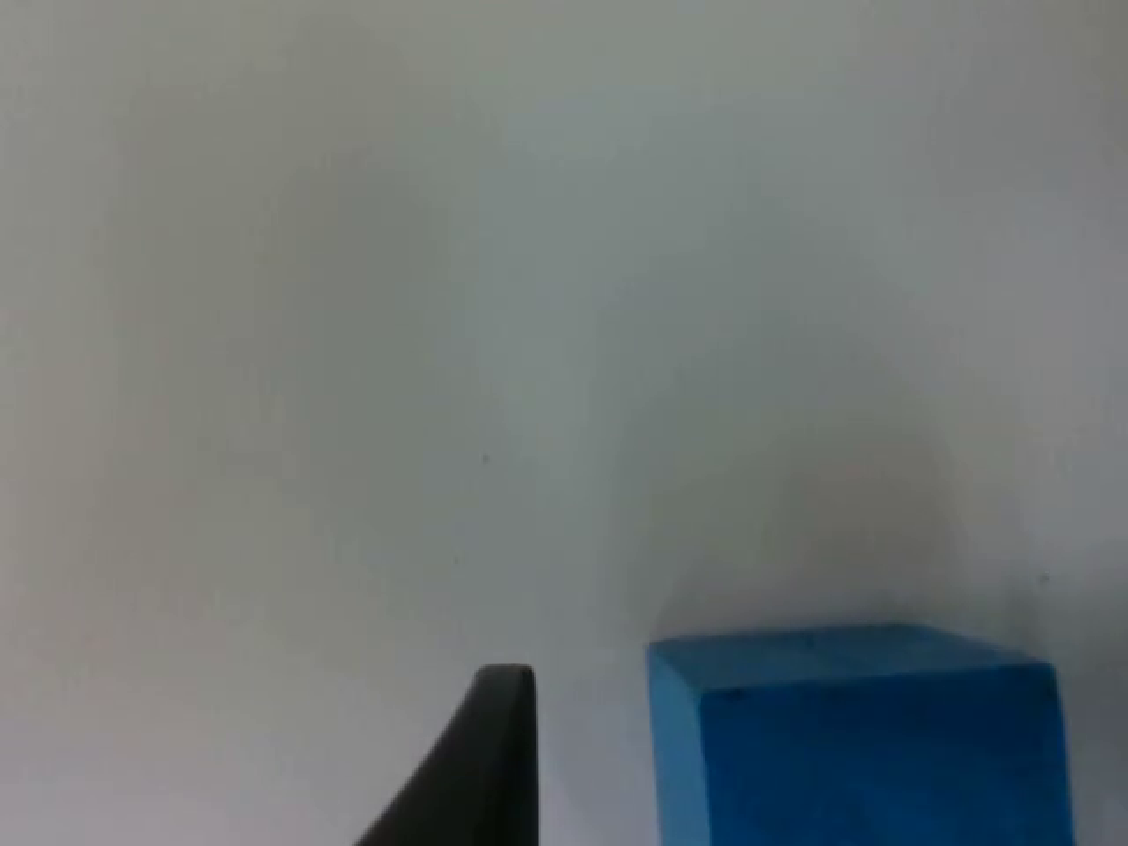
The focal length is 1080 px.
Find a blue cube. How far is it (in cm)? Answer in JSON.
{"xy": [859, 739], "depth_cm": 14.4}
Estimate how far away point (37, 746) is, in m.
0.184
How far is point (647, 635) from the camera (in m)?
0.192
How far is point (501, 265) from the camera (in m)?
0.196
